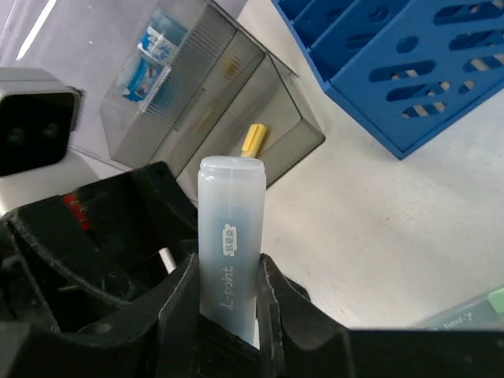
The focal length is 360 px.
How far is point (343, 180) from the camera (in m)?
0.387
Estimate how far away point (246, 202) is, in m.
0.119
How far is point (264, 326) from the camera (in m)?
0.092
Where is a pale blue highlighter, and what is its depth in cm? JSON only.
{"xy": [230, 239], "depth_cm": 12.3}
